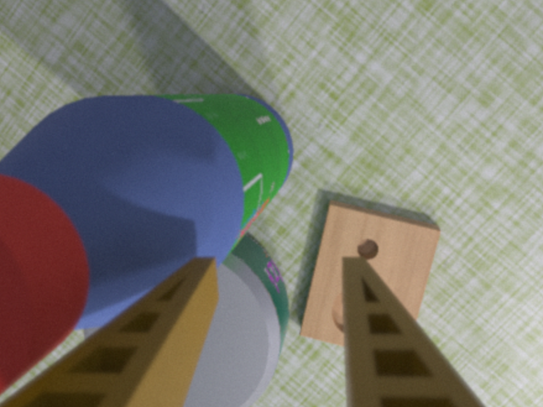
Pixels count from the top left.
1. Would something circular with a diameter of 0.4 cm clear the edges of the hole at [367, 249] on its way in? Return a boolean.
True
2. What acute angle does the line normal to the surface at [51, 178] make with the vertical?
68 degrees.
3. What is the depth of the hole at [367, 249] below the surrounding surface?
0.7 cm.
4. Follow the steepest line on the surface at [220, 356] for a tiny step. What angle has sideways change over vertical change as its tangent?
90 degrees.
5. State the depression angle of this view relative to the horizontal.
74 degrees.
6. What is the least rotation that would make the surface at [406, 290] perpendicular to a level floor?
90 degrees.
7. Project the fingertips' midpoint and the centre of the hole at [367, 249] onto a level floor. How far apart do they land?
3.8 cm.
